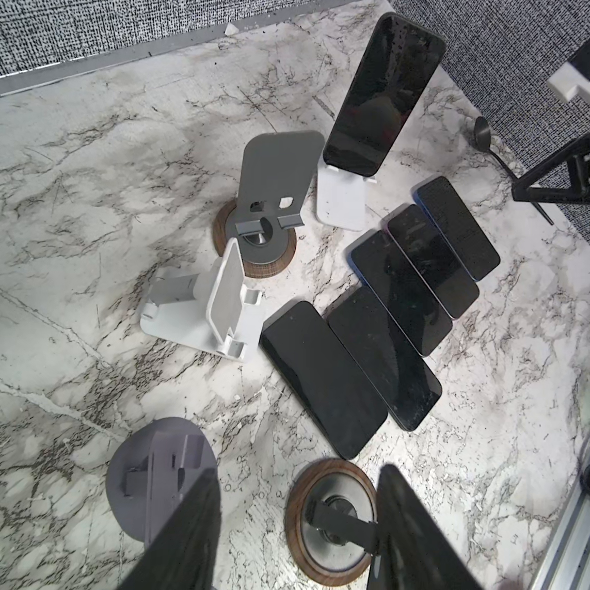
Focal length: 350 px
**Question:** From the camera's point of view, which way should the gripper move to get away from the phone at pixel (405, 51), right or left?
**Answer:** left

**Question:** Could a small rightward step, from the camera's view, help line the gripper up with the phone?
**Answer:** yes

